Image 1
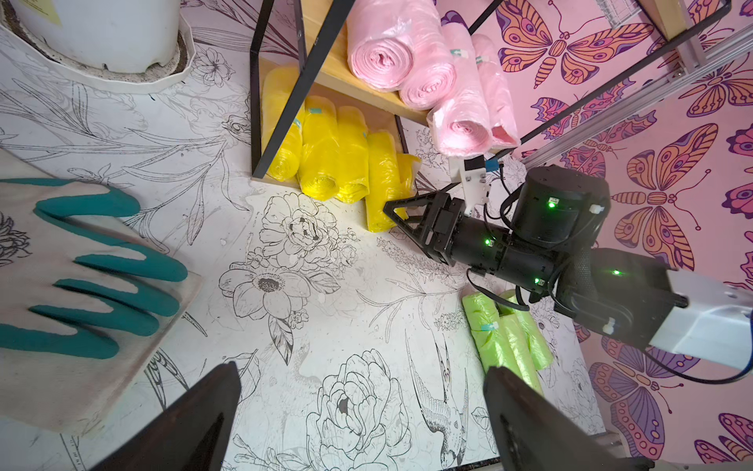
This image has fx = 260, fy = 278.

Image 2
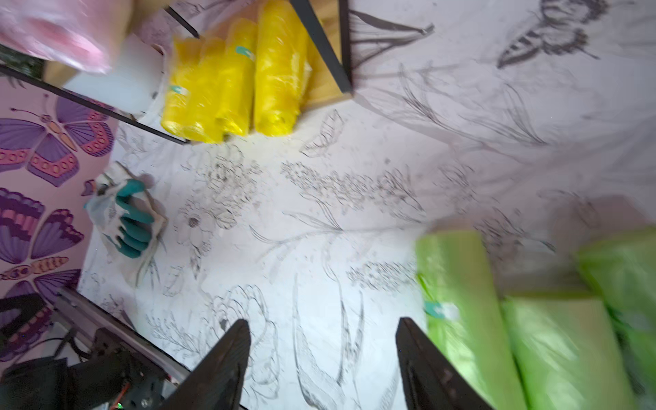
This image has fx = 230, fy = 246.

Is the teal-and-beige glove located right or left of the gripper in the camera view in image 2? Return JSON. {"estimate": "left"}
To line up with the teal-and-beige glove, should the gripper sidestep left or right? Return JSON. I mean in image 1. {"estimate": "left"}
